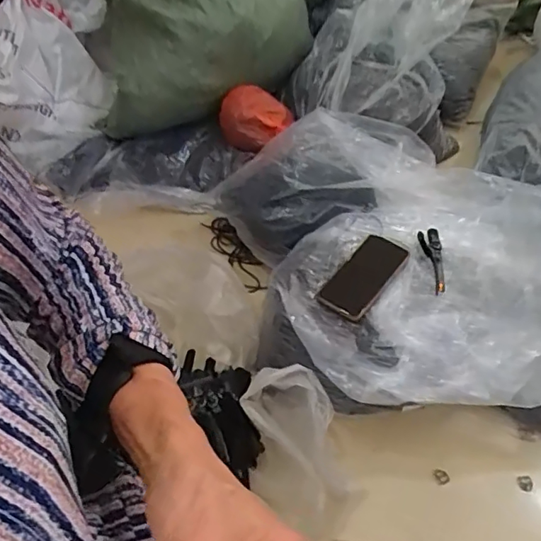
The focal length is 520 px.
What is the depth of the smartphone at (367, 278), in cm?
80.3
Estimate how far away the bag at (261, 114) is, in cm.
117.5
